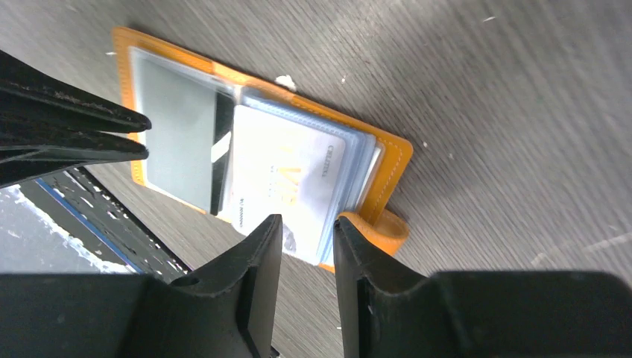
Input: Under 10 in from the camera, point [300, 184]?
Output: Yes.
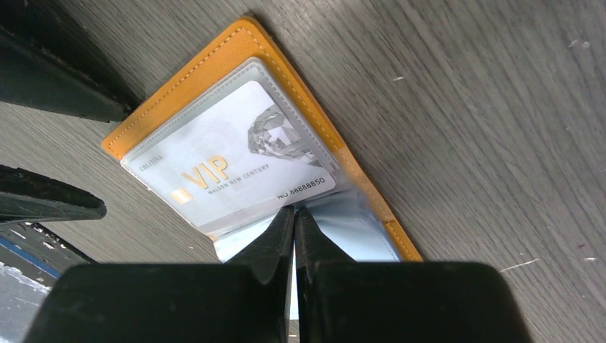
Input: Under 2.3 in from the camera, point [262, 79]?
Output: No.
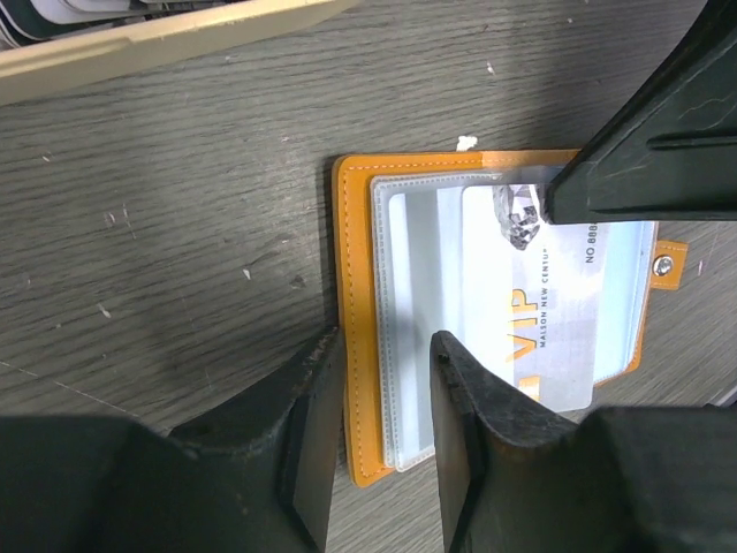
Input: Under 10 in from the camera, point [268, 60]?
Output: Yes.
